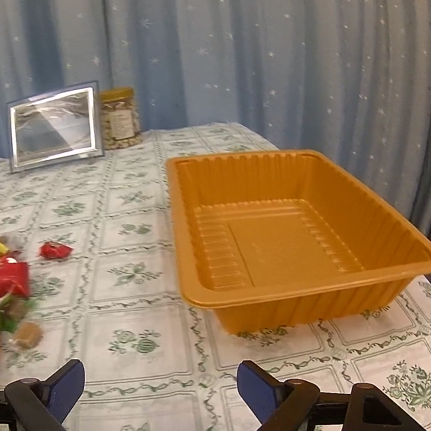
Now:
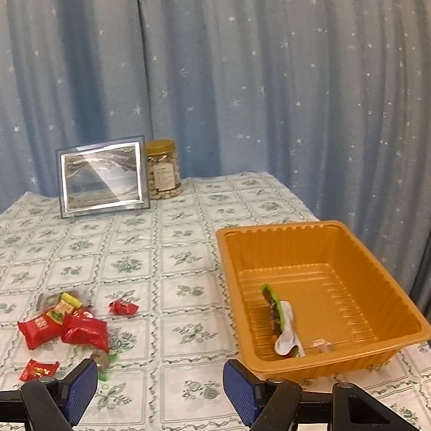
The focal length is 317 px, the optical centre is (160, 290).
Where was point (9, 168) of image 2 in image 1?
out of view
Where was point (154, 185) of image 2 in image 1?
[110, 134]
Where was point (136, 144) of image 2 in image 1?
[89, 90]
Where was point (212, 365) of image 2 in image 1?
[152, 310]
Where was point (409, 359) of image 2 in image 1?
[414, 305]
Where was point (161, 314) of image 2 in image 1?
[97, 255]
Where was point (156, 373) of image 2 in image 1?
[80, 322]
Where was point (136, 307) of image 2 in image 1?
[69, 249]
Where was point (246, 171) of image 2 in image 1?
[215, 122]
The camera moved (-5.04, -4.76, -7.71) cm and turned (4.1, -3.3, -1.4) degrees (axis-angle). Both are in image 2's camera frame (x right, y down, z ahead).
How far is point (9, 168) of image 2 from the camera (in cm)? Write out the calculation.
Same point in image 1: out of view, so can't triangulate
Depth by eye ~ 87.7 cm
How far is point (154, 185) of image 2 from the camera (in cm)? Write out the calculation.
Same point in image 1: (110, 134)
Lens distortion: too large to triangulate
Depth by eye ~ 74.5 cm
